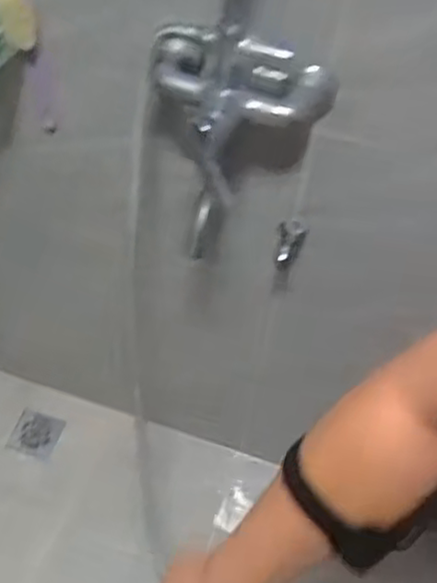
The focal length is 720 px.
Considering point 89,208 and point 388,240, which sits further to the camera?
point 89,208

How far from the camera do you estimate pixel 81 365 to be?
1494 millimetres

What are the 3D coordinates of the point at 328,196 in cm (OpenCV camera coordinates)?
(13.6, -11.4, 92.8)

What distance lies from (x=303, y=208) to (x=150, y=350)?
1.825 ft

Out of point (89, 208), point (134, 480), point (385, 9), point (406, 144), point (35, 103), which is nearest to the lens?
point (385, 9)

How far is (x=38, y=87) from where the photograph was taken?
96.4 centimetres

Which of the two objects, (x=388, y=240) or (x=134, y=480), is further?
(x=134, y=480)

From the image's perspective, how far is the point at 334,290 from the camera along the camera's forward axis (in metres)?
1.139

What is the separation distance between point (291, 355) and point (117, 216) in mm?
426

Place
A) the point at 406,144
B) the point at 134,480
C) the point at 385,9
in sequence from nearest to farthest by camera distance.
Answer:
the point at 385,9 → the point at 406,144 → the point at 134,480

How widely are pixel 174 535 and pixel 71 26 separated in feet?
3.399

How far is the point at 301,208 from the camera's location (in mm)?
957

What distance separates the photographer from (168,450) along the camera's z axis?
1.585 metres

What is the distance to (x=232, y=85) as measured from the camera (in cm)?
78.8

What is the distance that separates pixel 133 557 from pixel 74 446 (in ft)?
0.943

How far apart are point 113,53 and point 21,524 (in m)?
1.026

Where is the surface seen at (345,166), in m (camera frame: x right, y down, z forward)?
(0.148, -0.143, 0.879)

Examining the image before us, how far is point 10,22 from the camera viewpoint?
2.727ft

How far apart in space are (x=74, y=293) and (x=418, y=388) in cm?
96.2

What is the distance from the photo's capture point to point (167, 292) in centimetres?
124.8

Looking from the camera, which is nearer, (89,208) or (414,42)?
(414,42)

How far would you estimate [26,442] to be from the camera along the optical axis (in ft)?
5.237

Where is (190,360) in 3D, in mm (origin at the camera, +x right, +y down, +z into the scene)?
(-56, 138, 1407)
